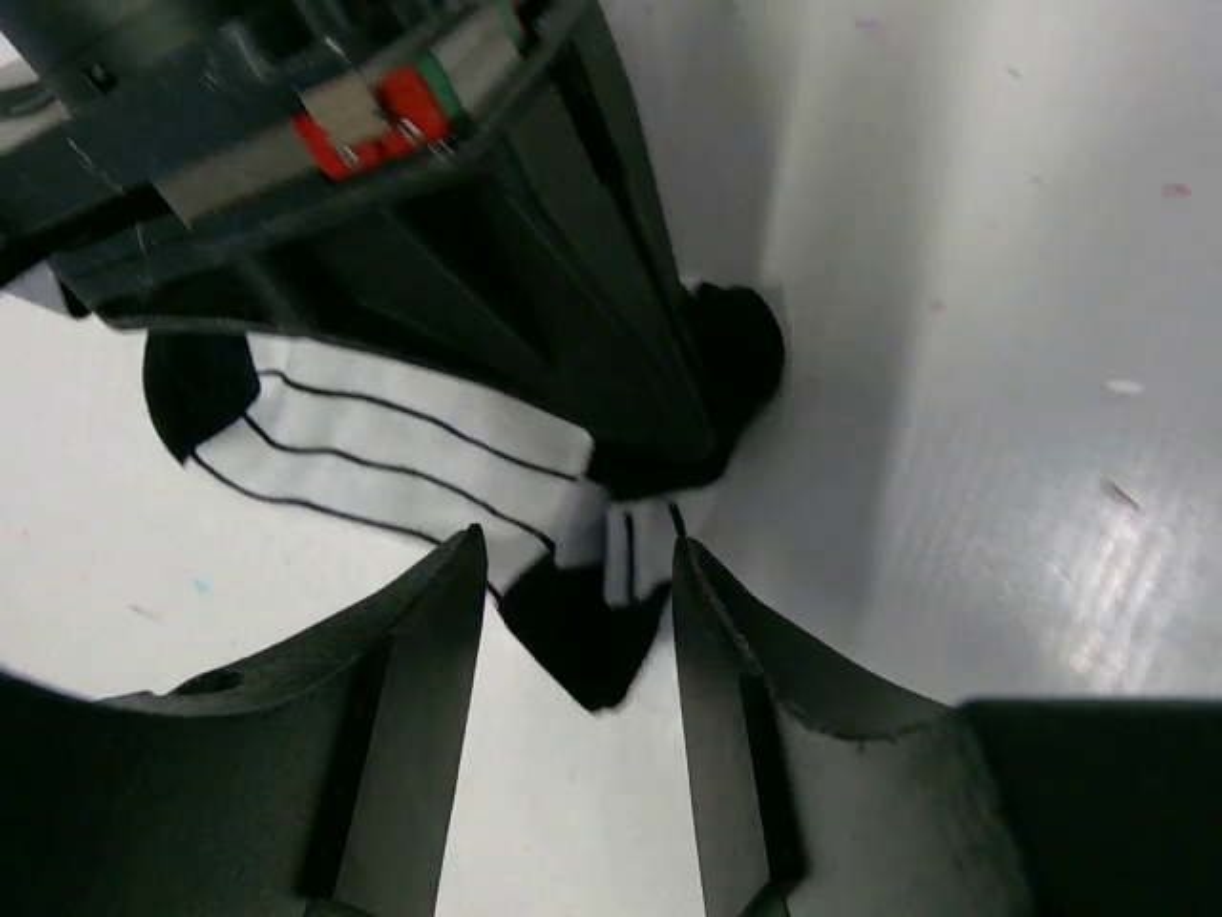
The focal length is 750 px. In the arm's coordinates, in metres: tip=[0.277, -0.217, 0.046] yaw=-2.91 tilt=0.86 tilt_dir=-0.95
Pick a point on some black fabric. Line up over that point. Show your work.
Black fabric: pixel (201, 383)
Going straight down, the gripper lands at: (619, 534)
Offset right in the picture ≈ -0.126 m
Offset up in the picture ≈ 0.033 m
Picture right, in the arm's axes = (cos(yaw), sin(yaw)) = (cos(-2.91), sin(-2.91)) = (-0.973, -0.230)
Picture up, in the arm's axes = (-sin(yaw), cos(yaw)) = (0.230, -0.973)
Move = offset right * picture right + offset up * picture up = -0.126 * (-0.973, -0.230) + 0.033 * (0.230, -0.973) = (0.130, -0.003) m
Target = tip + move = (0.277, -0.217) + (0.130, -0.003) = (0.407, -0.220) m
Length of the move = sqrt(0.130^2 + (-0.003)^2) = 0.130 m
Lined up already (within 0.02 m)? 0.130 >= 0.02, so no
